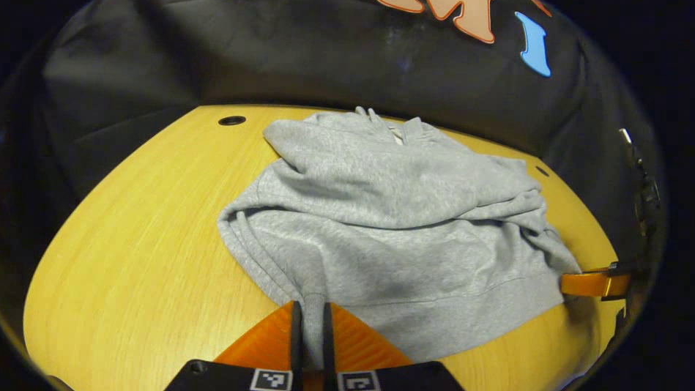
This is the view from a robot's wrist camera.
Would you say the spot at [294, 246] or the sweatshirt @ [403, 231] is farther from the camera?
The farther one is the sweatshirt @ [403, 231].
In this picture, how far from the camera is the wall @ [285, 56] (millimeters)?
I'd say 396 mm.
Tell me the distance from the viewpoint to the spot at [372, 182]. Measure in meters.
Its depth is about 0.208 m.
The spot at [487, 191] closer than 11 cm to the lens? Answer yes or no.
no
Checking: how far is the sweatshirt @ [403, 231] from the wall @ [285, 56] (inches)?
It comes to 17.5 in.
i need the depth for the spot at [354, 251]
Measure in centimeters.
Its depth is about 17.1 cm.
